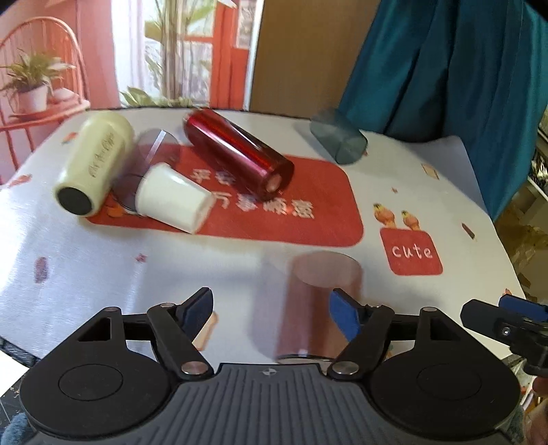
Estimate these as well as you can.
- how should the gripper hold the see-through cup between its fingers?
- gently, without squeezing it hard
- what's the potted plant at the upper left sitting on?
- a reddish chair
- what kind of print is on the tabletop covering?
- it has red patches and scattered purple and orange floral motifs on a pale background.
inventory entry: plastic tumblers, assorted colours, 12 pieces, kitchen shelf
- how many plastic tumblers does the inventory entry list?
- 12 pieces
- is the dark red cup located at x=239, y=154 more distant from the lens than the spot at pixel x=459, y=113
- no
